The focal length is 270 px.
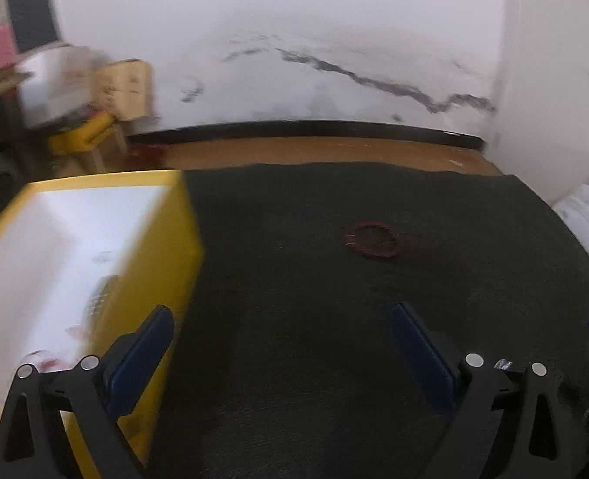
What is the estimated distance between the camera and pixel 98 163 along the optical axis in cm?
99.0

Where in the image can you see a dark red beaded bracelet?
(373, 240)

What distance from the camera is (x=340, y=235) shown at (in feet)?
1.033

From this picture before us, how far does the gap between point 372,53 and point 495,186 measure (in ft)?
3.838

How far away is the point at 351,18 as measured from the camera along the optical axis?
101.4cm

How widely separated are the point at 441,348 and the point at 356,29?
153.4cm

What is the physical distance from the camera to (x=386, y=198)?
14.59 inches

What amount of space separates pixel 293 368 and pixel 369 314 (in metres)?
0.088

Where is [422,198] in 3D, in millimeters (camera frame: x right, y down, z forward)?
(197, -62, 374)

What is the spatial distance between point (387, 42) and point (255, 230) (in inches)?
56.75

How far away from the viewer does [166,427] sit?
156 millimetres

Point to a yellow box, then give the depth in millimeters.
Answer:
(174, 279), 215 millimeters

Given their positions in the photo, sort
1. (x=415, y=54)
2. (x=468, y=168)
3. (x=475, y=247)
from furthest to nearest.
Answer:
(x=468, y=168) > (x=415, y=54) > (x=475, y=247)

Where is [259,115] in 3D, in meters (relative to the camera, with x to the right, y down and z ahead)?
(-0.195, -0.707, 1.404)

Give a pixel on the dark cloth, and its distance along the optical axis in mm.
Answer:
(322, 383), 195 mm

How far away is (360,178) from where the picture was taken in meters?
0.403

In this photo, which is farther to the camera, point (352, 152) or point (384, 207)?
point (352, 152)

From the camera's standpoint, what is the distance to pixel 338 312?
244 mm

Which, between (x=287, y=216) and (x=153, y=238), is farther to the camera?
(x=287, y=216)

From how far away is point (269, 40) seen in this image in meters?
1.094
